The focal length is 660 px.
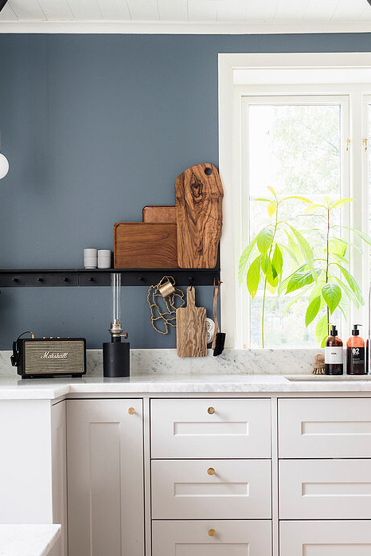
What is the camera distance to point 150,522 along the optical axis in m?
2.24

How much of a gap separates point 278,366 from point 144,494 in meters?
0.84

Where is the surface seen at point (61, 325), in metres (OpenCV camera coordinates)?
(-0.53, 0.20, 2.81)

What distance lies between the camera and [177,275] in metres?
2.80

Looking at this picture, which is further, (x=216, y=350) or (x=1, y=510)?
(x=216, y=350)

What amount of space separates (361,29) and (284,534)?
82.2 inches

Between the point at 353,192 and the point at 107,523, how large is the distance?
1.81 m

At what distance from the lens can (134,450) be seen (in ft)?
7.40

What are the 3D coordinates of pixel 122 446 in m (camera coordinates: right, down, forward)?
(-0.22, 0.59, 2.26)

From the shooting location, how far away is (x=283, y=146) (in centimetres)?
310

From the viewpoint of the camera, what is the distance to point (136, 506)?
2.24 meters

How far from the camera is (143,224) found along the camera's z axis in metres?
2.81

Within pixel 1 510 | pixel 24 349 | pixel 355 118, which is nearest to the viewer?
pixel 1 510

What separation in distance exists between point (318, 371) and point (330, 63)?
131 centimetres

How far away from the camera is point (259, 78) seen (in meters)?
3.02

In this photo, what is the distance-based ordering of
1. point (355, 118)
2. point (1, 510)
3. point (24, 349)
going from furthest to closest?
point (355, 118) → point (24, 349) → point (1, 510)

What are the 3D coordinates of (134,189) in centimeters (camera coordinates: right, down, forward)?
(-22, -38, 286)

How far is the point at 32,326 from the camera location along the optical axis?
2813mm

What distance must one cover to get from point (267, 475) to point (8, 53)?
2051 mm

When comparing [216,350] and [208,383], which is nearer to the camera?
[208,383]

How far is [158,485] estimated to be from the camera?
2.24 m

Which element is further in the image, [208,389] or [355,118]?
[355,118]

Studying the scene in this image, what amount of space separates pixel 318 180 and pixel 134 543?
1810 millimetres
